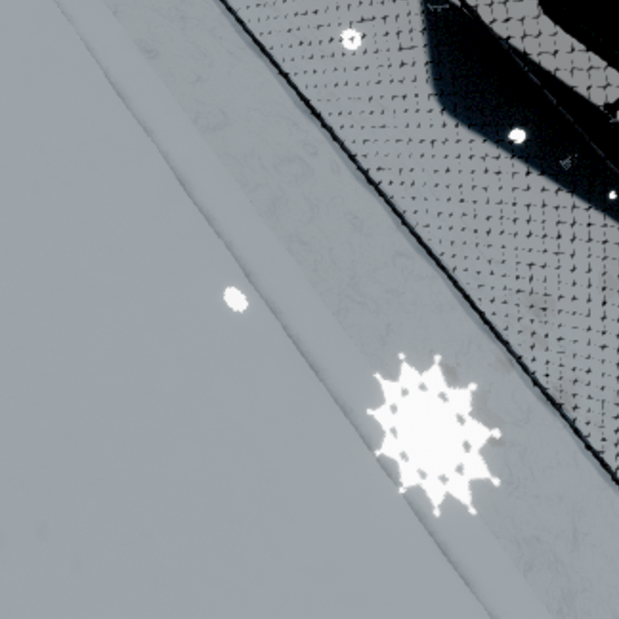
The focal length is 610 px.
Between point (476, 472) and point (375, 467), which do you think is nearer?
point (476, 472)

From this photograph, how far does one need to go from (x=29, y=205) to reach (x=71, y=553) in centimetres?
150

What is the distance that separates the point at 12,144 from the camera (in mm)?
2855

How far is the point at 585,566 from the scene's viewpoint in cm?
424

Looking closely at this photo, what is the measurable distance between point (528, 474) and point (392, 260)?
5.37ft

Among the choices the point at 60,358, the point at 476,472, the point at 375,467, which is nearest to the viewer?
the point at 476,472

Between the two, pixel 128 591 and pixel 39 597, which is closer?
pixel 39 597

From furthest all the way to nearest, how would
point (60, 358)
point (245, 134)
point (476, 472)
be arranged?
point (245, 134)
point (60, 358)
point (476, 472)

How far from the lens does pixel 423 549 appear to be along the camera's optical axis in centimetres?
332

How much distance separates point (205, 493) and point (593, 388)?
12.2 feet

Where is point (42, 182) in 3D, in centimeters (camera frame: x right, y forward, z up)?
(-131, 286, 63)

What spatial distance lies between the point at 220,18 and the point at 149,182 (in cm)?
208

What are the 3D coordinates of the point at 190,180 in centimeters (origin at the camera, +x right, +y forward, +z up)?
(-69, 339, 75)

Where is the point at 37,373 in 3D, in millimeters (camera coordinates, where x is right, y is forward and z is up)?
(-1124, 2508, -247)

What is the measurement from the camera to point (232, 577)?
2676 mm

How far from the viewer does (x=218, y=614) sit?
2.59m

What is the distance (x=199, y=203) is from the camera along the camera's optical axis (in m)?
3.39

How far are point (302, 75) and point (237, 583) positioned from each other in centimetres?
374

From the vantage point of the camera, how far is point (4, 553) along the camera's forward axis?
2.22 metres

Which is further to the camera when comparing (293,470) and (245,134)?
(245,134)

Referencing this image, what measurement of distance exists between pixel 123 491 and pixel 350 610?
3.81 feet

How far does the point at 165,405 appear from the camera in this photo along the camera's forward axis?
2788mm

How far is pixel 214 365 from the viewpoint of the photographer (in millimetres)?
3029
